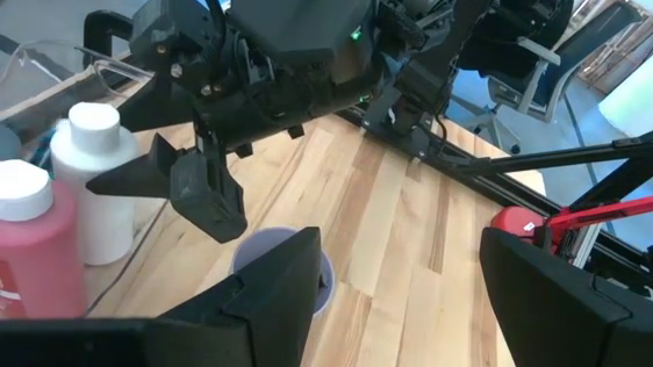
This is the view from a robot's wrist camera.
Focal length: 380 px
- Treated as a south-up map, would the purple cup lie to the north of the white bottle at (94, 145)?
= yes
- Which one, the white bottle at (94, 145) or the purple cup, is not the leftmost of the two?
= the purple cup
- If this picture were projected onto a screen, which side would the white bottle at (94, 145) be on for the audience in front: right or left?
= left
